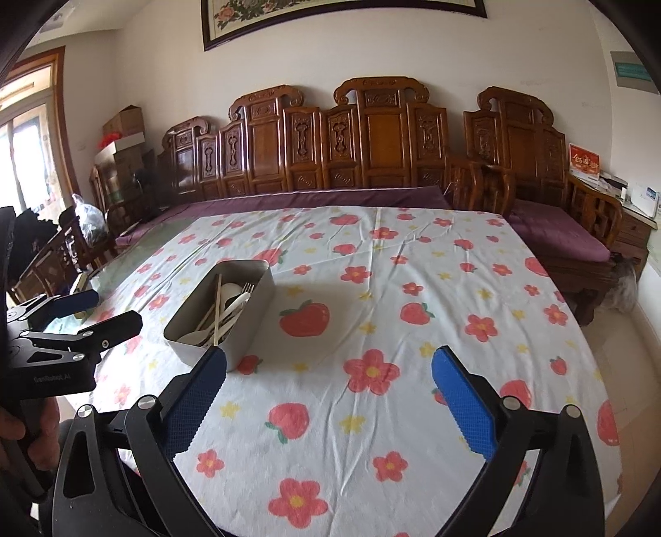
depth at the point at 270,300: 43 cm
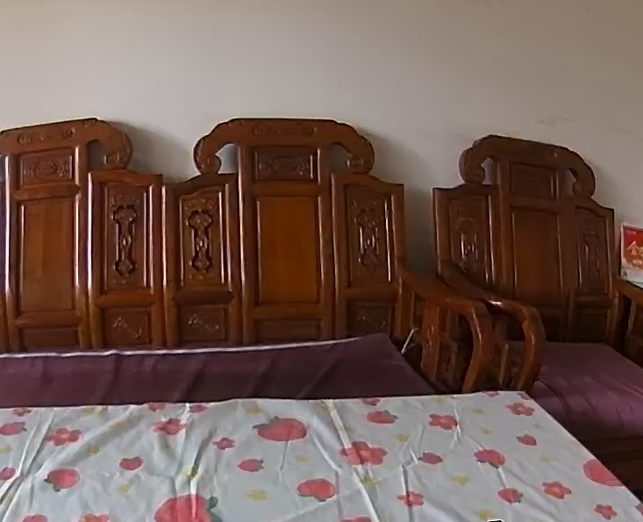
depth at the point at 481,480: 67 cm
